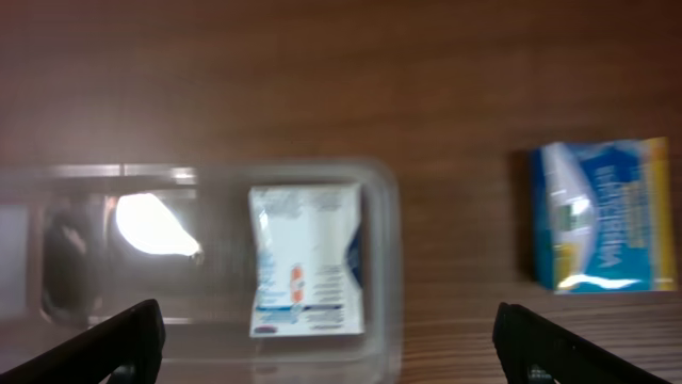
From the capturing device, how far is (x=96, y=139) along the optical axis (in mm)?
311

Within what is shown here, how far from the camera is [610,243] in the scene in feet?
0.815

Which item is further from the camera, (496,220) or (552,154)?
(496,220)

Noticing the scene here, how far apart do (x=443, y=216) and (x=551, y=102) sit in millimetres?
133

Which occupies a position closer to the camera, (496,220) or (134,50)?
(496,220)

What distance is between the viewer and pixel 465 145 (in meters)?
0.292

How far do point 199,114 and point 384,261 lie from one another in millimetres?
206

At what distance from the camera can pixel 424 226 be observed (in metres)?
0.290

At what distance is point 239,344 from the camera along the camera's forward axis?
0.292 meters

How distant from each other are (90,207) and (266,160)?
16.6cm

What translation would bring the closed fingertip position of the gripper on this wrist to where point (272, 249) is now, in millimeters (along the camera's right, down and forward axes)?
(-47, 7, 155)

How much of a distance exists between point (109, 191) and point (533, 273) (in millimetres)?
373

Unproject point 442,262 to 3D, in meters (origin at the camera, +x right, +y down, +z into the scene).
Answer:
(0.087, 0.060, 0.287)

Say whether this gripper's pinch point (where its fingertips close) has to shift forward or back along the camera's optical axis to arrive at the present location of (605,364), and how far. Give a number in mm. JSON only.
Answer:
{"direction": "back", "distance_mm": 33}

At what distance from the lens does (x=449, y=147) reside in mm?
293

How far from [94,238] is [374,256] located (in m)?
0.248

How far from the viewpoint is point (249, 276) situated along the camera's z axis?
295mm

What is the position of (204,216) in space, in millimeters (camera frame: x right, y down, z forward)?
(-117, 22, 301)

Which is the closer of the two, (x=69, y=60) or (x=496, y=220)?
(x=496, y=220)

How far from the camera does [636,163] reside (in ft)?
0.828

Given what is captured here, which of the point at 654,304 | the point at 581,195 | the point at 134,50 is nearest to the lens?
the point at 581,195

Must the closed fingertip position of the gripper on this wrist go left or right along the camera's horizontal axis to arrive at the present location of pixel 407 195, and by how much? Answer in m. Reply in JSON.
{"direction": "right", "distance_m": 0.059}

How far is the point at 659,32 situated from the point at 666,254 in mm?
187

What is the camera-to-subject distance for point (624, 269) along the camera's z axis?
0.248m

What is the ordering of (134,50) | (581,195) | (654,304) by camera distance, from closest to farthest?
(581,195)
(654,304)
(134,50)

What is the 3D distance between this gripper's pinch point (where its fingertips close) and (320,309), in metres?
0.158

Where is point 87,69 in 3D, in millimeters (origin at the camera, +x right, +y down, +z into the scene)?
(-231, -112, 316)
